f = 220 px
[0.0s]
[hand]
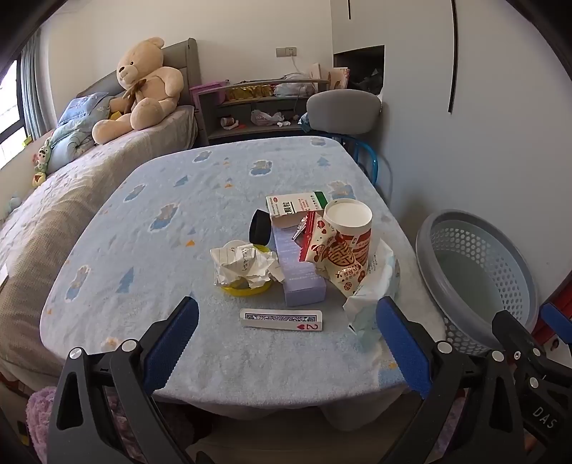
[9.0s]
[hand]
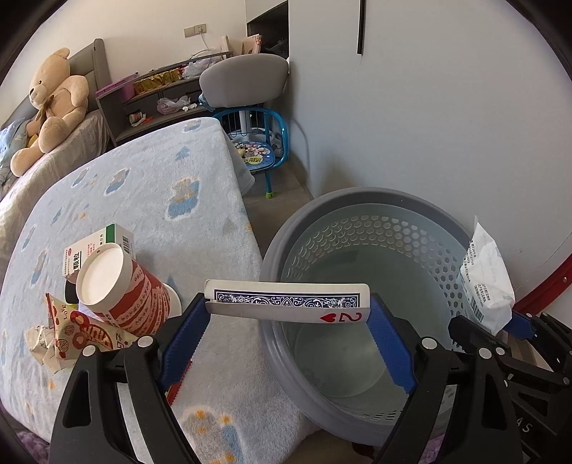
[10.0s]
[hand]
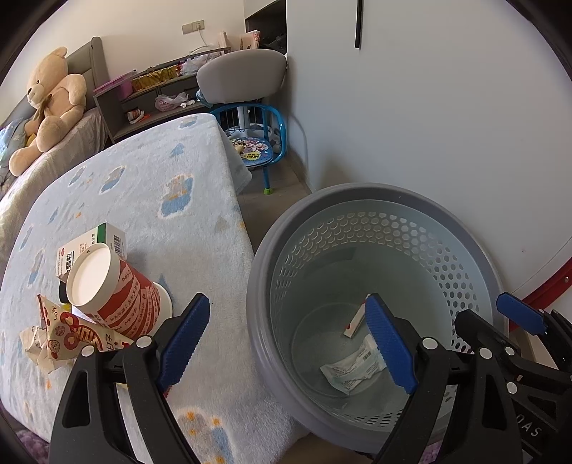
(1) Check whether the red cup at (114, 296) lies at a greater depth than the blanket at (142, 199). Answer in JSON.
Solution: {"estimate": false}
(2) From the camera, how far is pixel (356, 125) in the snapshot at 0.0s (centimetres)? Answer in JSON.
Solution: {"estimate_cm": 90.1}
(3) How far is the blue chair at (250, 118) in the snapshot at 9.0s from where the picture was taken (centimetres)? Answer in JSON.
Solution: {"estimate_cm": 95.8}
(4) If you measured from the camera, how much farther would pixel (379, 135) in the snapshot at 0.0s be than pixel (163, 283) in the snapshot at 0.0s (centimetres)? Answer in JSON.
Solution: {"estimate_cm": 68.1}
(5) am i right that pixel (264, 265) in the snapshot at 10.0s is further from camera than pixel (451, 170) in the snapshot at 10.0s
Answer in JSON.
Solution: {"estimate": false}
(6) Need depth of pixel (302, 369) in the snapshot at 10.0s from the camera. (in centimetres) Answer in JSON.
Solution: {"estimate_cm": 33.1}
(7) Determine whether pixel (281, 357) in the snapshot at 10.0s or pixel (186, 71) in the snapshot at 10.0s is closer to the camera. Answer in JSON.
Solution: {"estimate": "pixel (281, 357) in the snapshot at 10.0s"}
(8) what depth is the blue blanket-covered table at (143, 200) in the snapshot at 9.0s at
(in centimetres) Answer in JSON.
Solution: {"estimate_cm": 27.9}
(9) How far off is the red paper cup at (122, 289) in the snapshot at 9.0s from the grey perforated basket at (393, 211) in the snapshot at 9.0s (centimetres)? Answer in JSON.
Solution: {"estimate_cm": 28.8}
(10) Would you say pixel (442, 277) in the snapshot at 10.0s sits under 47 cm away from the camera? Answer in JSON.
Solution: {"estimate": true}
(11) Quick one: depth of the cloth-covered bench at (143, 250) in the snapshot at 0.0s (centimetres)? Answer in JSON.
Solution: {"estimate_cm": 31.7}
